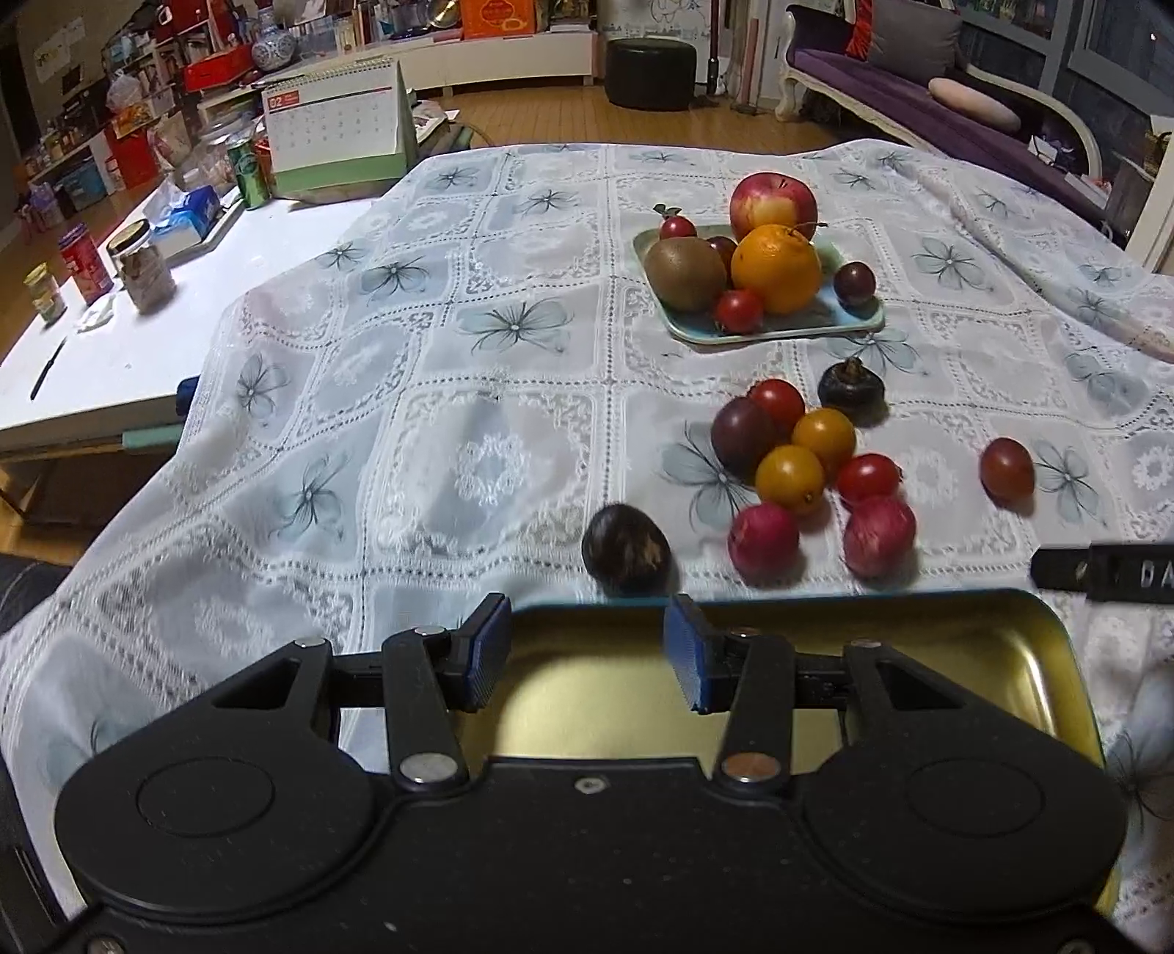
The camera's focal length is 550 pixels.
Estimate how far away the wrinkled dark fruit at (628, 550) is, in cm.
26.0
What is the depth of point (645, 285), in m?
0.404
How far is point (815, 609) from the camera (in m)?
0.227
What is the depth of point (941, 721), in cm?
6.2
